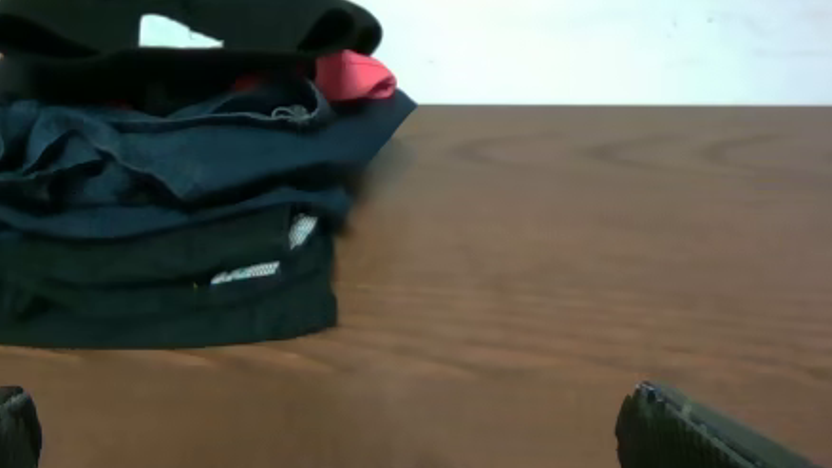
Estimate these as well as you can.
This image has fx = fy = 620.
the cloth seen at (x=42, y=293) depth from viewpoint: 0.347 m
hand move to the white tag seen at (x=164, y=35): left by 0.095 m; up by 0.002 m; forward by 0.282 m
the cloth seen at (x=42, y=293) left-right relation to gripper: left
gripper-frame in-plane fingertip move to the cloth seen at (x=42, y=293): left by 0.164 m; down by 0.129 m
